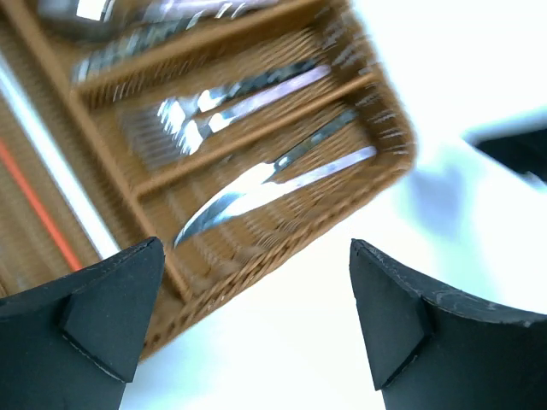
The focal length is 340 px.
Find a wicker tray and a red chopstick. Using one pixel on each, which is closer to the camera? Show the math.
Wicker tray: at (99, 155), depth ≈ 23.5 cm
Red chopstick: at (44, 217), depth ≈ 26.3 cm
Depths: 23.5 < 26.3
Answer: wicker tray
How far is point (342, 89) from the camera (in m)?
0.311
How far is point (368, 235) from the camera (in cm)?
38.5
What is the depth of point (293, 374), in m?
0.338
